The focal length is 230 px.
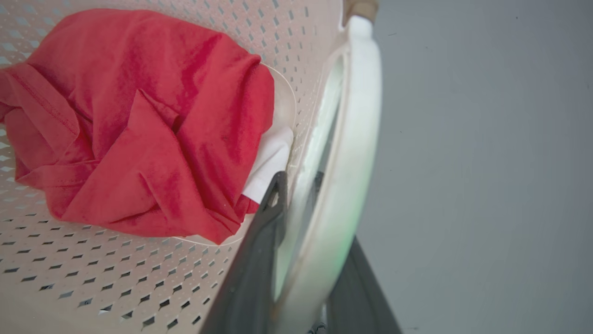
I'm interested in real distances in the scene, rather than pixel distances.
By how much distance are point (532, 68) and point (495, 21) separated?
0.447 ft

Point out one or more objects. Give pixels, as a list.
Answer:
- white cloth (271, 157)

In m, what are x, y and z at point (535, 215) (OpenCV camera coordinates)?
(0.433, 0.094, 0.388)

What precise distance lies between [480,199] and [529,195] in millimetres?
116

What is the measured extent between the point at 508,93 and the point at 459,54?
141 mm

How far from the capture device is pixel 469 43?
0.492 metres

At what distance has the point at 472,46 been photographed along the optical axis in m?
0.492

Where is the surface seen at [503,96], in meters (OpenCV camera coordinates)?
(0.461, -0.147, 0.486)

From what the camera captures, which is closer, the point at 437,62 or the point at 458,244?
the point at 458,244

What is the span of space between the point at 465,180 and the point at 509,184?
9.7cm

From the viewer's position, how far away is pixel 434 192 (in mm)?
390

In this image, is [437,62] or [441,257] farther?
[437,62]

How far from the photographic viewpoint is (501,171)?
41.4 centimetres

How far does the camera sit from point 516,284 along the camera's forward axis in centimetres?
36.5

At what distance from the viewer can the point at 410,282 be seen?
367 millimetres

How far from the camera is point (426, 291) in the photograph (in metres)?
0.369

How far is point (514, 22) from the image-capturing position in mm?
496
